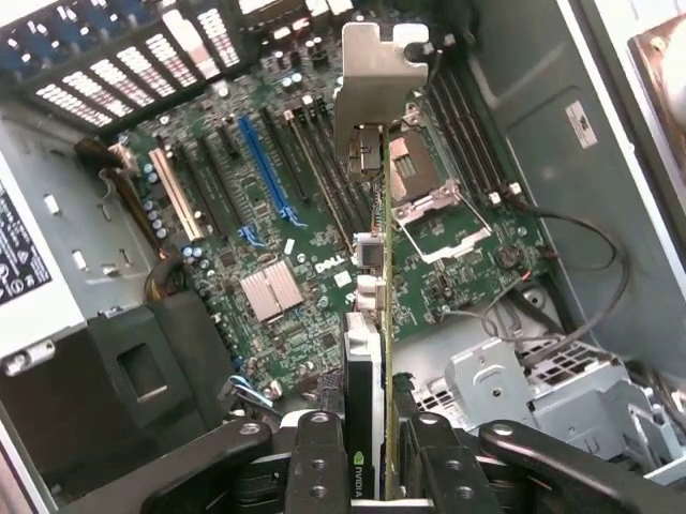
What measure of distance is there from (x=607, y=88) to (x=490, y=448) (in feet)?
0.762

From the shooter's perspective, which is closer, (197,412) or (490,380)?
(197,412)

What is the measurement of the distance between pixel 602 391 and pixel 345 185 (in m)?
0.259

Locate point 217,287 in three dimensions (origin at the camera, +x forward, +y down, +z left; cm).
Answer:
(38.2, 2.3, 11.3)

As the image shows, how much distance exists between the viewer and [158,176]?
37.1 cm

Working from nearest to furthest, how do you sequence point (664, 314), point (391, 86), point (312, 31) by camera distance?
point (391, 86) < point (664, 314) < point (312, 31)

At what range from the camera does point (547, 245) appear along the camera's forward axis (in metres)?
0.382

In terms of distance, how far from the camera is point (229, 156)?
37.8 cm

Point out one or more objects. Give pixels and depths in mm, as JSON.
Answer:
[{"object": "open CPU socket", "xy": [429, 203], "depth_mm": 376}, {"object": "gpu", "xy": [361, 369], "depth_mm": 127}, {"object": "small silver heatsink", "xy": [268, 290], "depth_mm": 376}]

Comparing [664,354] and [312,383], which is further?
[312,383]

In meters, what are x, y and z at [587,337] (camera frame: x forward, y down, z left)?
(0.392, 0.071, -0.231)

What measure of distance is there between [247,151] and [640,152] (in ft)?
0.966

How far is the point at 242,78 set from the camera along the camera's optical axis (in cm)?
37.7

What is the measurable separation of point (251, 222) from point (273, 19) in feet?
0.574

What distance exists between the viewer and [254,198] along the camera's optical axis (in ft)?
1.248

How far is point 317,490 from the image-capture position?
75mm

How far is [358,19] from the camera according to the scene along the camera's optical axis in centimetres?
37.0

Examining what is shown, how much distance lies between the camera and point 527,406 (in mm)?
316
